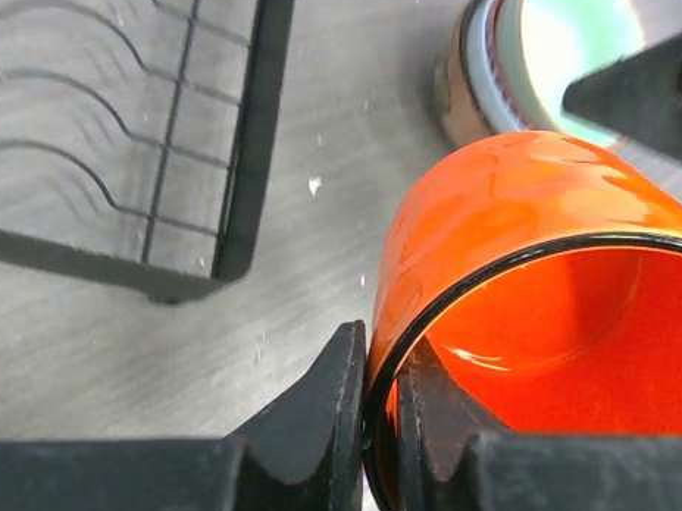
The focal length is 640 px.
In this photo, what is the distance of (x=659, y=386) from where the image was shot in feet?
0.471

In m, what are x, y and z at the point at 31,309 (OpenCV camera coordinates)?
(-0.135, 0.024, 0.287)

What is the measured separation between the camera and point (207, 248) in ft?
1.092

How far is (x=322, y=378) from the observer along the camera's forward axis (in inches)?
4.22

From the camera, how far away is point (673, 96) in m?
0.238

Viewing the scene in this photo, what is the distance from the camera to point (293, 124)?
373 mm

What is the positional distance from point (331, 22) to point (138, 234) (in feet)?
0.610

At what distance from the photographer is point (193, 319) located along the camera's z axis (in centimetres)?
32.1

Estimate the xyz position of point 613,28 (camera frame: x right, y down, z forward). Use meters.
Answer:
(0.168, -0.140, 0.379)

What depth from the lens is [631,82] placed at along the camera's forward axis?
236 millimetres

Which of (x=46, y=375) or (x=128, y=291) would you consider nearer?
(x=46, y=375)

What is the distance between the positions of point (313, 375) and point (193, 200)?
0.239 meters

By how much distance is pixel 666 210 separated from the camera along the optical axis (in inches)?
4.44

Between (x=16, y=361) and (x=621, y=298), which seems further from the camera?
(x=16, y=361)

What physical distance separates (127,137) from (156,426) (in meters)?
0.140

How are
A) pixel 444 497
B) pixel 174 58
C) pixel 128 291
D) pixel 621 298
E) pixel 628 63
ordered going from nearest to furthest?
pixel 444 497, pixel 621 298, pixel 628 63, pixel 128 291, pixel 174 58

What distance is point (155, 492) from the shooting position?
3.3 centimetres

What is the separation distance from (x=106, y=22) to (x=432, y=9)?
23.3cm

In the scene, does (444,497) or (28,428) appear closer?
(444,497)

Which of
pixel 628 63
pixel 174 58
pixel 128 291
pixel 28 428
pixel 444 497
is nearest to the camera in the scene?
pixel 444 497

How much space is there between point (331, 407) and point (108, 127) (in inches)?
10.40

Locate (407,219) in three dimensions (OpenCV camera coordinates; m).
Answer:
(0.016, -0.009, 0.151)

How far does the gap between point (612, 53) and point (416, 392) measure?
35.0 cm
